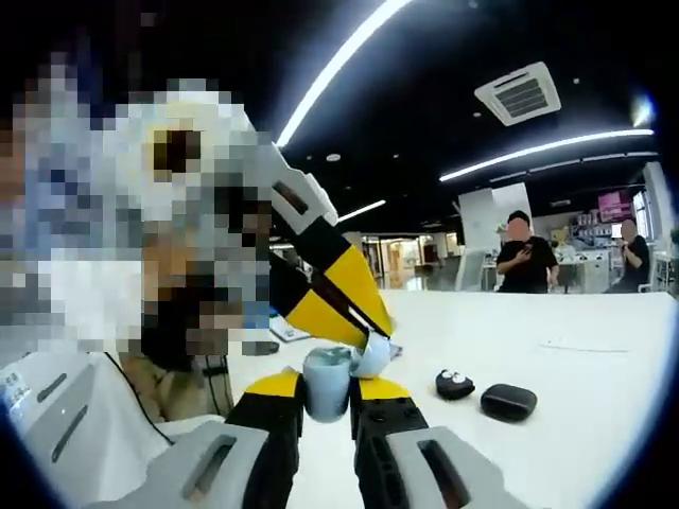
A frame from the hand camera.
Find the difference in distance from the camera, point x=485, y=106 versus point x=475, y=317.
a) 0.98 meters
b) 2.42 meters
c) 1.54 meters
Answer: a
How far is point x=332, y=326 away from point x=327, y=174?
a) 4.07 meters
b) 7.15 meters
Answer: a
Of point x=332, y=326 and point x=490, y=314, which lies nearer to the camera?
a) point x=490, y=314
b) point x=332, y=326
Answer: b
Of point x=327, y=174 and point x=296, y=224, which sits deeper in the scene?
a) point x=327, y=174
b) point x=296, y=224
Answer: a
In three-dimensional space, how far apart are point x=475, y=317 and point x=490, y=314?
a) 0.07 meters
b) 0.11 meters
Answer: a
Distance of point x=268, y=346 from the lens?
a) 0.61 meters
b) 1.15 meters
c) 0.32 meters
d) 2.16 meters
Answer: a
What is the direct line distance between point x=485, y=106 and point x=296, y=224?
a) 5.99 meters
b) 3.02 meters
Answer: b
